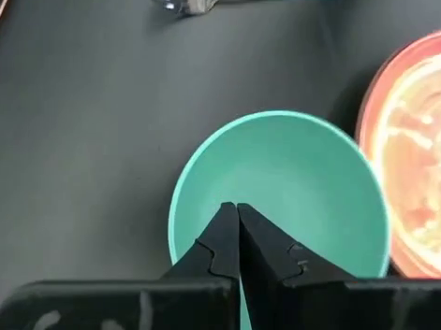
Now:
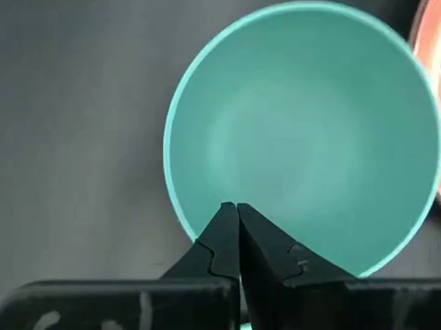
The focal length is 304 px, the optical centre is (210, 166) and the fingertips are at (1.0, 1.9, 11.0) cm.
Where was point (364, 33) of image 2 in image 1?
[322, 133]
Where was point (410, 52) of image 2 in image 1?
[357, 147]
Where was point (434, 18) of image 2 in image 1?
[374, 112]
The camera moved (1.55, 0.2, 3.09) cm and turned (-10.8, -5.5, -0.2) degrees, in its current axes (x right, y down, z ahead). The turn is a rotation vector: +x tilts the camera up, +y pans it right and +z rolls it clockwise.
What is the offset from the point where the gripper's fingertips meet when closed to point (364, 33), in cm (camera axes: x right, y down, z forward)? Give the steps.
Same point in image 1: (322, 133)
Lens distortion: too large to triangulate
Depth ≈ 15.2 cm
Right of the camera = (x - centre x) * depth / focal length = (364 - 210) * 15.2 / 304 = 7.7 cm
Down from the camera = (y - centre y) * depth / focal length = (33 - 166) * 15.2 / 304 = -6.6 cm
From the fingertips = (right, down, depth) - fingertips = (7.7, -6.6, 15.2) - (1.0, 1.9, 11.0) = (6.7, -8.5, 4.2) cm
Would closing now pinch that exact spot? no
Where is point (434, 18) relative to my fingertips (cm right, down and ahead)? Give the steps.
Same point in image 1: (374, 112)
Lens distortion: small, but the shift is too small to rely on once the turn is undone
Depth ≈ 19.8 cm
Right of the camera ≈ 14.8 cm
Down from the camera ≈ -9.8 cm
From the fingertips = (right, down, depth) - fingertips = (14.8, -9.8, 19.8) - (1.0, 1.9, 11.0) = (13.8, -11.7, 8.8) cm
Would closing now pinch that exact spot? no
